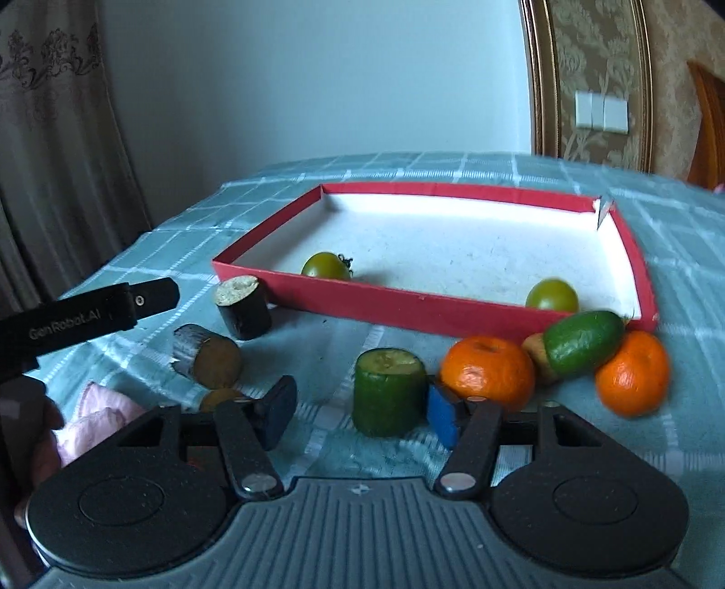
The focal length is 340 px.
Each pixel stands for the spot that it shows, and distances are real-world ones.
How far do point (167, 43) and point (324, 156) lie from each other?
26.10 inches

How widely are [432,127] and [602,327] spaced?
2.709ft

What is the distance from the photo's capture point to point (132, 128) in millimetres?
834

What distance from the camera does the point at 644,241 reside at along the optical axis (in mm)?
254

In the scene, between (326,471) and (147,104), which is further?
(147,104)

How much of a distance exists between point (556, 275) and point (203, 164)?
102.7cm

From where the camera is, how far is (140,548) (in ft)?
0.110

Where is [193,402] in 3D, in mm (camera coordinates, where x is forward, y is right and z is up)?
(182, -101, -60)

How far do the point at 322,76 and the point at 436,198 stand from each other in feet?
2.176

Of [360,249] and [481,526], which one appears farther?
[360,249]

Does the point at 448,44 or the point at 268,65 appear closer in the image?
the point at 448,44

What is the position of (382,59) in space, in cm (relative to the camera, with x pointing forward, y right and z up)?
(70.1, 5.9, 62.8)

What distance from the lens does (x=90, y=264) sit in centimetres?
80.6

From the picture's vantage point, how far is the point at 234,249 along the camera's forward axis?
11.05 inches

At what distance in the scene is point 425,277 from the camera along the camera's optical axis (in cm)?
25.4

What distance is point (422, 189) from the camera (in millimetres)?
343

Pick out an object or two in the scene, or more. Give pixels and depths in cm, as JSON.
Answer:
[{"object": "shallow red box", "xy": [363, 301], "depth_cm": 20.8}, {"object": "cut green cucumber stub", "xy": [389, 392], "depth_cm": 13.8}, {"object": "green oval fruit", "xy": [583, 342], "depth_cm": 12.6}, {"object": "pink cloth", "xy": [98, 419], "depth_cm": 15.5}]

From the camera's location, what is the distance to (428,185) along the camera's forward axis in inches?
13.38
